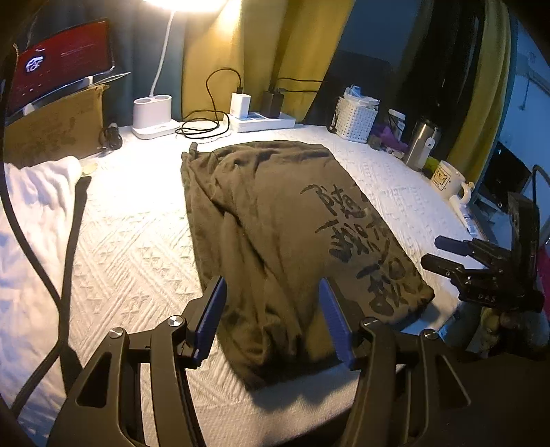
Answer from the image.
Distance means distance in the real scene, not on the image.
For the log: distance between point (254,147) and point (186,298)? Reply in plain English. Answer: They're about 0.257 m apart.
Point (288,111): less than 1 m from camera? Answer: Yep
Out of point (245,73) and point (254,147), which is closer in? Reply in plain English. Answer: Point (254,147) is closer.
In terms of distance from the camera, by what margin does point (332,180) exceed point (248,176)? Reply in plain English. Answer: That's about 0.060 m.
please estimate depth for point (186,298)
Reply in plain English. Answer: Roughly 0.158 m.
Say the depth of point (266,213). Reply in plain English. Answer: Somewhere near 0.226 m.
